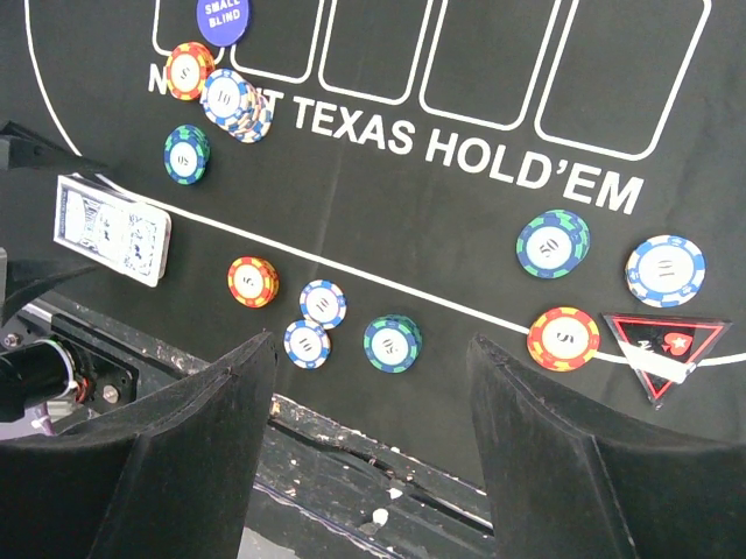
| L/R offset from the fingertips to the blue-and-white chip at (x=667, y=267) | Right by 18 cm. |
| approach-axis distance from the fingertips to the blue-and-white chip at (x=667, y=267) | 10 cm. |
